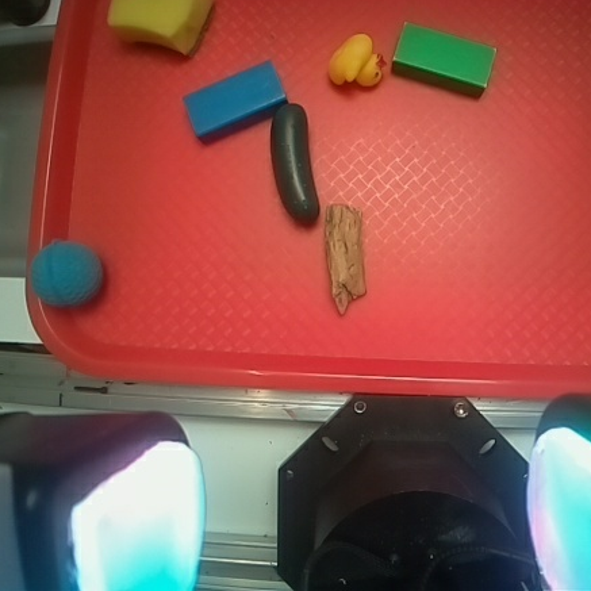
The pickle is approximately 0.9 in in width.
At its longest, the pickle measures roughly 3.0 in.
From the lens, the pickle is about 11.0 in away.
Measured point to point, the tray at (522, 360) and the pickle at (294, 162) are 7.6 in apart.
